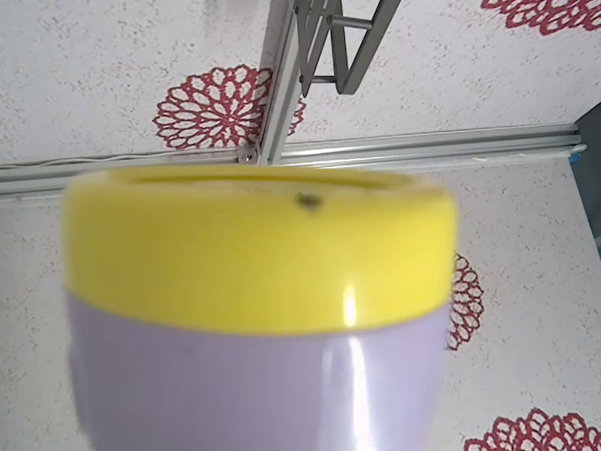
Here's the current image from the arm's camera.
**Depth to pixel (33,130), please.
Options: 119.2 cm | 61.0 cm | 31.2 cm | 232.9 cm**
61.0 cm

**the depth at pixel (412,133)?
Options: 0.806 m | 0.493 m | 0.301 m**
0.806 m

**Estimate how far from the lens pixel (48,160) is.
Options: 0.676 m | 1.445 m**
0.676 m

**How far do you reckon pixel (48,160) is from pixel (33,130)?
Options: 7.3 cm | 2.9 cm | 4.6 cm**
7.3 cm

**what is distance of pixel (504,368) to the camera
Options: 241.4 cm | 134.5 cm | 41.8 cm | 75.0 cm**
75.0 cm

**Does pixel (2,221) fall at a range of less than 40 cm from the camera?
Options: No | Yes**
No

